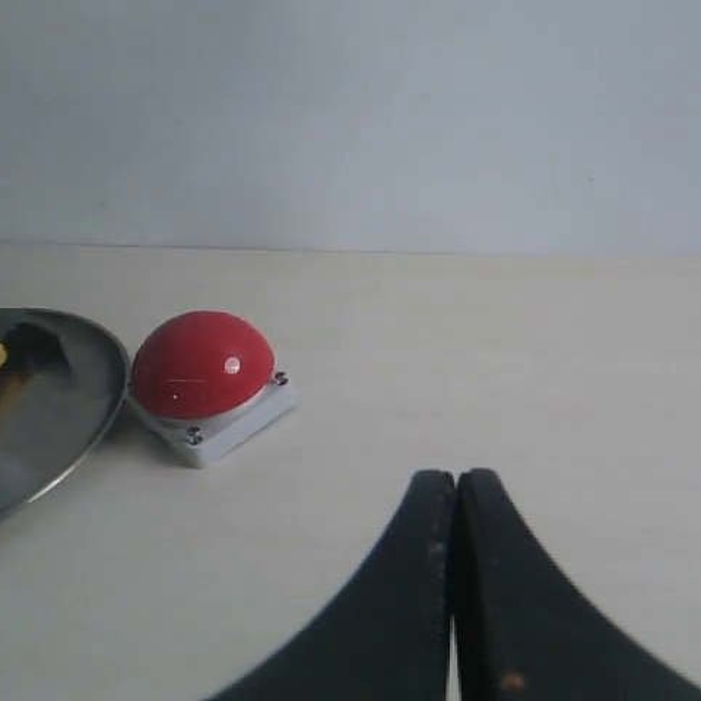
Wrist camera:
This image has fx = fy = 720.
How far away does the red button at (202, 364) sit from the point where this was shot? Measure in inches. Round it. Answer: 18 in
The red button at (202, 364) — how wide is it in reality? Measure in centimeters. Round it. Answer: 9 cm
